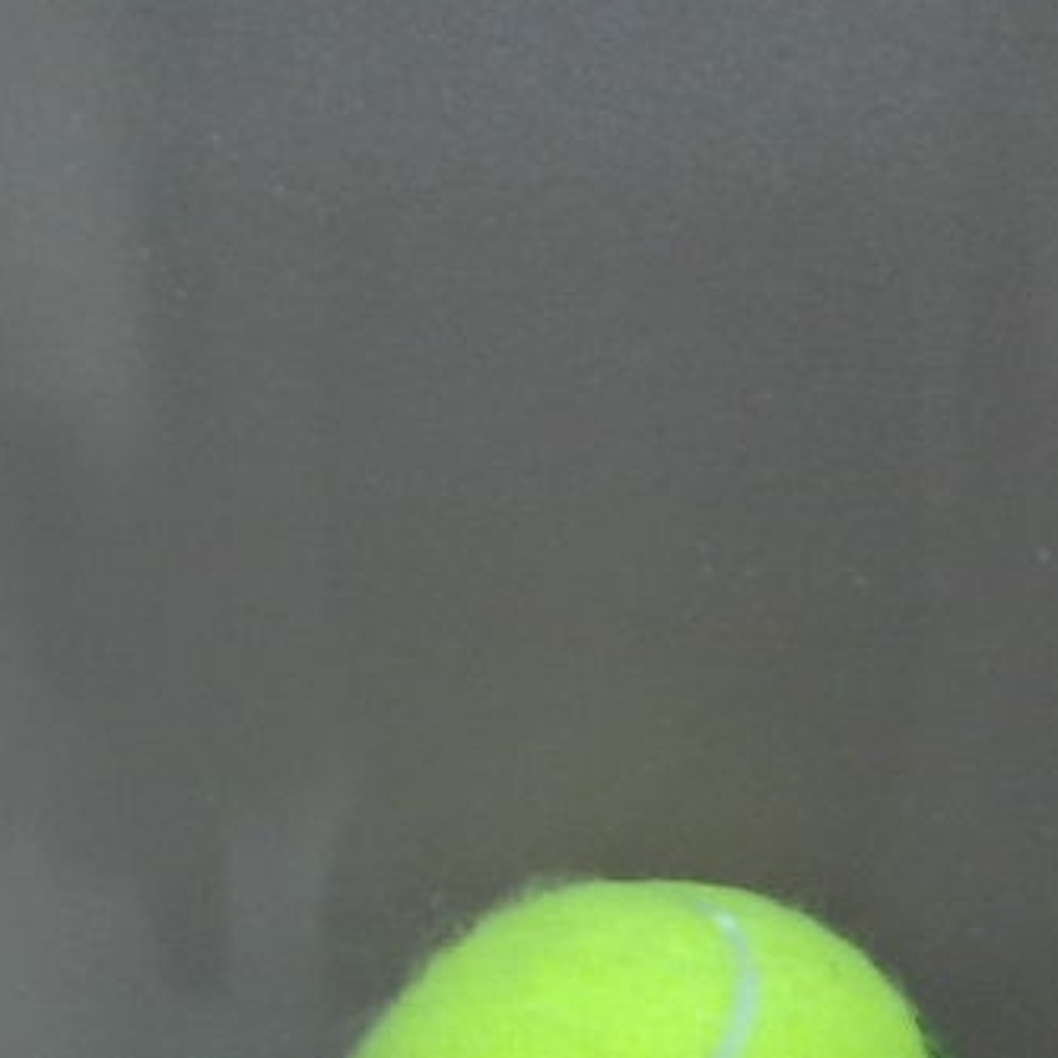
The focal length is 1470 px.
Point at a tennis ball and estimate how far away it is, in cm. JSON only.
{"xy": [608, 1015], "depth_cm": 13.2}
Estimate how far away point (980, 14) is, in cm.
16.6
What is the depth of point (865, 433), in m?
0.17
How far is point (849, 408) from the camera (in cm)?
17.1
